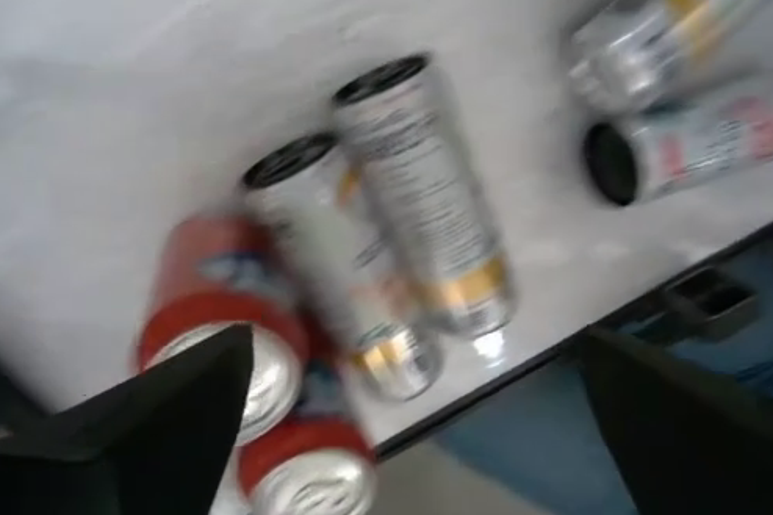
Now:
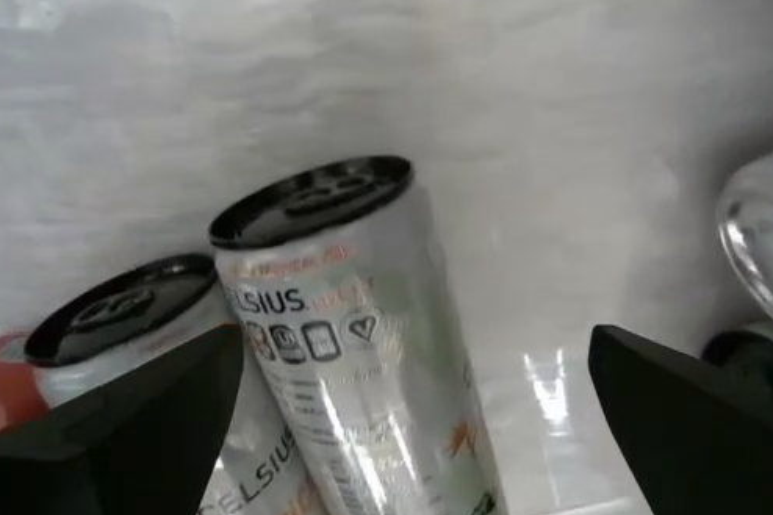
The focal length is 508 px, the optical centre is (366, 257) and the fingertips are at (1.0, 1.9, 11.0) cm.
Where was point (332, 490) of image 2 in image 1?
[417, 232]
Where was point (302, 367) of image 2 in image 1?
[400, 155]
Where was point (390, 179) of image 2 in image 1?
[414, 63]
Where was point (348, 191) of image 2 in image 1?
[399, 70]
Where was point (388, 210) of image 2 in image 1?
[421, 73]
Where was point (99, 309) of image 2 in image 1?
[272, 166]
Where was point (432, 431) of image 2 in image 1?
[463, 184]
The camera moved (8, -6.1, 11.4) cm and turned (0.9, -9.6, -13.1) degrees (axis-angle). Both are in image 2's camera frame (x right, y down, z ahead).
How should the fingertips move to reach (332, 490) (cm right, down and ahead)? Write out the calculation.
Same point in image 1: (417, 232)
Lens distortion: small
Without the rotation = (417, 232) rotated by (-0.9, 9.6, 13.1) degrees = (508, 262)
Parallax in y = 262 - 490 = -228 px
Pixels from centre = 262 - 257 = 5 px
Depth = (focal length · move down - pixels from centre · move ahead) / parallax = (508 · (-6.1) - 5 · 11.4) / (-228) = (-3098.8 - 57) / (-228) = -3155.8 / (-228) = 13.8 cm
Right of the camera = (x - centre x) · depth / focal length = (332 - 366) · 13.8 / 508 = -0.9 cm
Down from the camera = (y - centre y) · depth / focal length = (490 - 257) · 13.8 / 508 = 6.3 cm
From the fingertips = (right, down, depth) - fingertips = (-0.9, 6.3, 13.8) - (1.0, 1.9, 11.0) = (-1.9, 4.4, 2.8) cm
Would closing now pinch that exact spot? no
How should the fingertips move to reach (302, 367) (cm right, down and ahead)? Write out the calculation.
Same point in image 1: (400, 155)
Lens distortion: small
Without the rotation = (400, 155) rotated by (-0.9, 9.6, 13.1) degrees = (509, 181)
Parallax in x = 509 - 302 = 207 px
Pixels from centre = 509 - 366 = 143 px
Depth = (focal length · move right - pixels from centre · move ahead) / parallax = (508 · 8 - 143 · 11.4) / 207 = (4064 - 1630.2) / 207 = 2433.8 / 207 = 11.8 cm
Right of the camera = (x - centre x) · depth / focal length = (302 - 366) · 11.8 / 508 = -1.5 cm
Down from the camera = (y - centre y) · depth / focal length = (367 - 257) · 11.8 / 508 = 2.6 cm
From the fingertips = (right, down, depth) - fingertips = (-1.5, 2.6, 11.8) - (1.0, 1.9, 11.0) = (-2.5, 0.7, 0.8) cm
Would closing now pinch that exact spot? maybe
